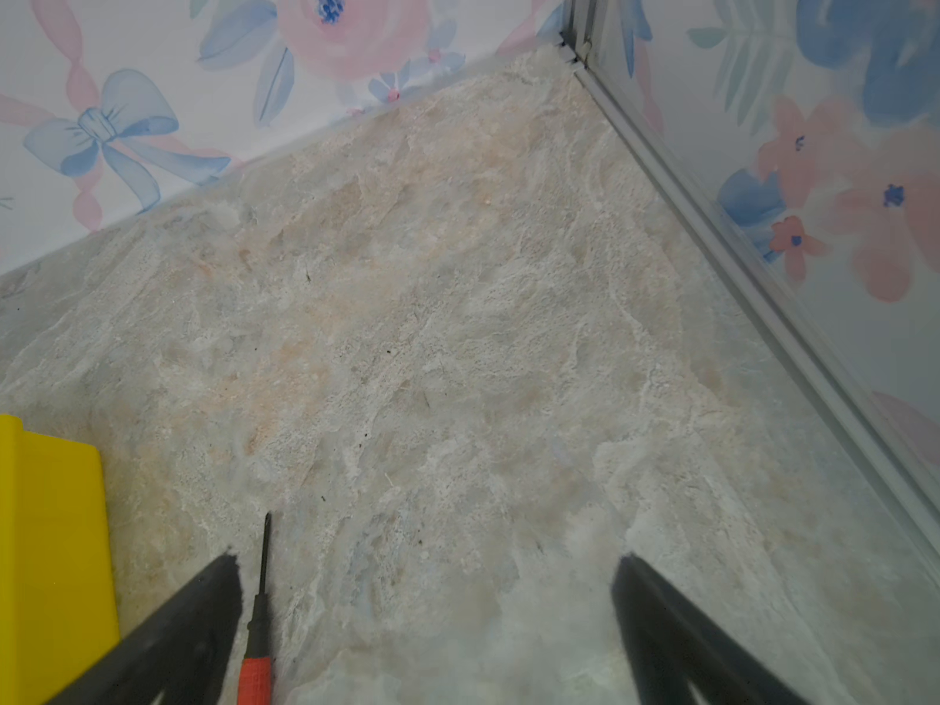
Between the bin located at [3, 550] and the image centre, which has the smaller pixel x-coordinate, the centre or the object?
the object

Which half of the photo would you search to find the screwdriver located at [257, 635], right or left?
left

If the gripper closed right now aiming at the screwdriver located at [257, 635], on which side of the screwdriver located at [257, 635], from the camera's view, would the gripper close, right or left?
right

